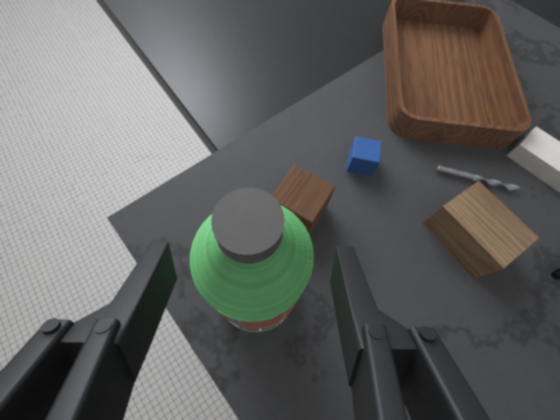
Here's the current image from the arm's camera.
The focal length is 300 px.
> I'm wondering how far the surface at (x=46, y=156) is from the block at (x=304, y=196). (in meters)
1.328 meters
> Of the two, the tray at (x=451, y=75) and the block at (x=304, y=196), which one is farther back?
the tray
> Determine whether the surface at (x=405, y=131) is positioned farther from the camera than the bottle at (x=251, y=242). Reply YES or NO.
YES
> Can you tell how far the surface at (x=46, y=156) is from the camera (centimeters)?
118.0 centimeters
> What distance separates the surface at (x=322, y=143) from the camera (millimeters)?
336 millimeters
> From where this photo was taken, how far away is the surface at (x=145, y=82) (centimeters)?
137.2 centimeters
